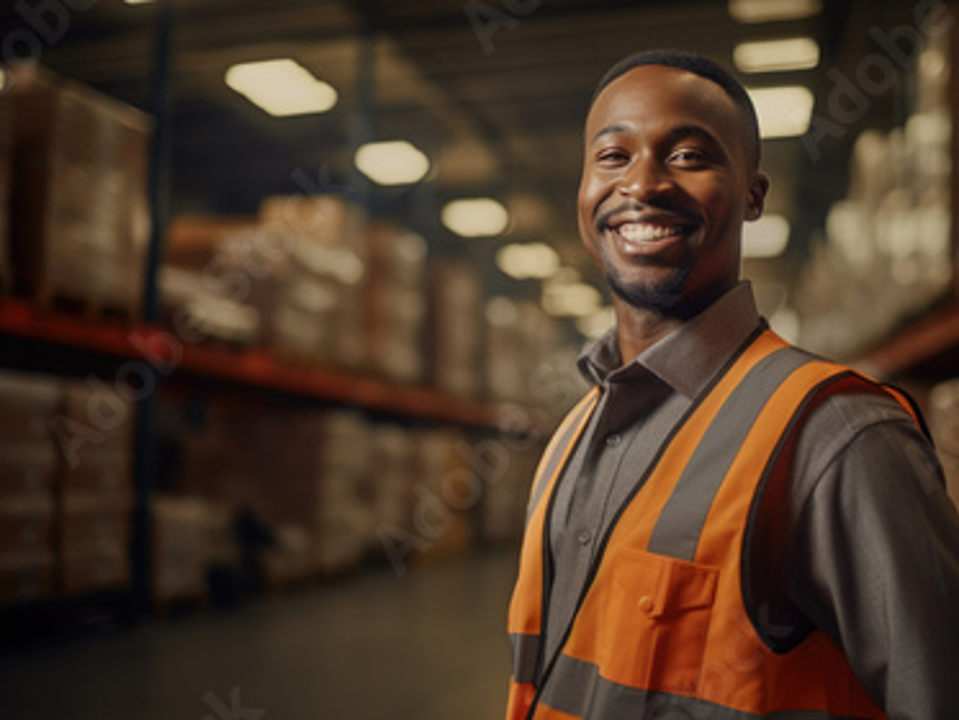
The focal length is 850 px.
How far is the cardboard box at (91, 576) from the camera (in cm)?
455.9
